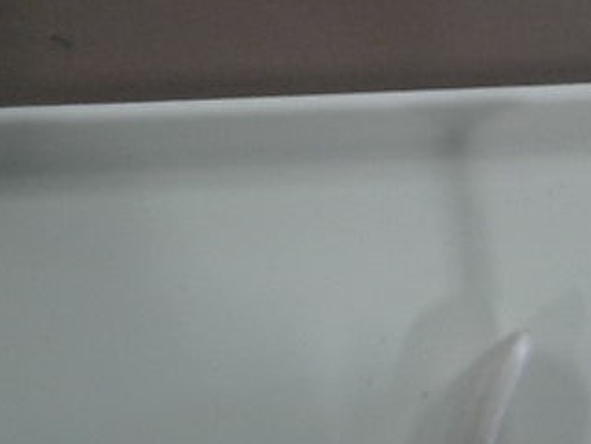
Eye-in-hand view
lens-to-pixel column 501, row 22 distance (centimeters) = 16
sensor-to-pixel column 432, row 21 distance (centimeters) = 17
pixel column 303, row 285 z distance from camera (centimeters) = 16
